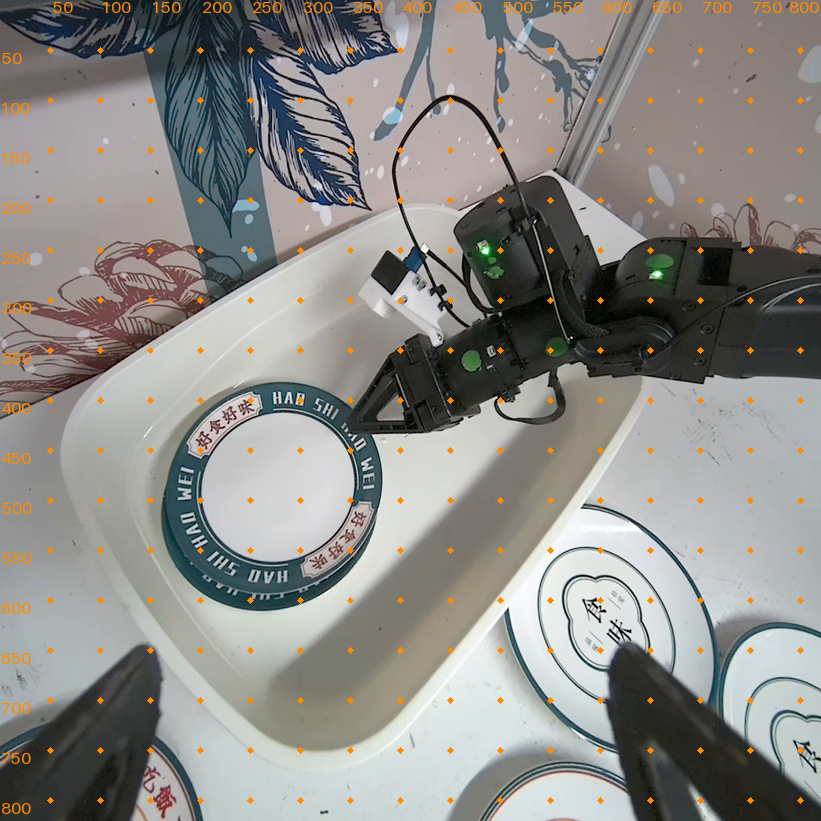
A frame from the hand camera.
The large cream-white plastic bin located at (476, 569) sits 0.33 m from the gripper's fingertips.
